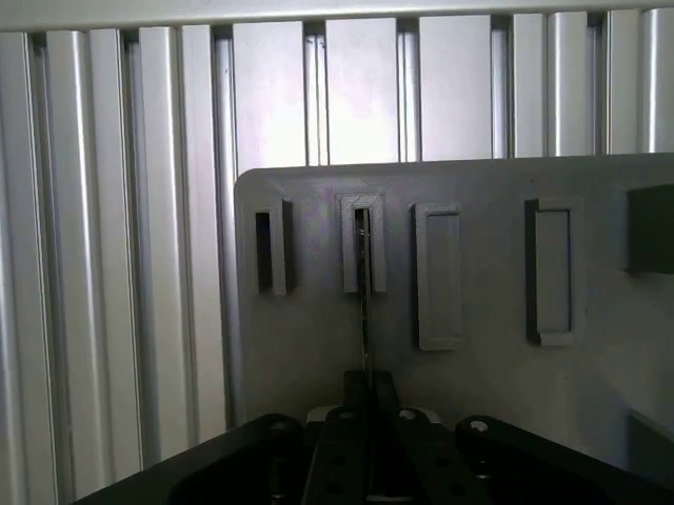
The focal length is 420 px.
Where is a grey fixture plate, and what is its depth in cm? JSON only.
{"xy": [572, 386], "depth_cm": 17.1}
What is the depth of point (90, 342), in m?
0.183
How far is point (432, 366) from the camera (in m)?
0.172
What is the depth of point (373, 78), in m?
0.176
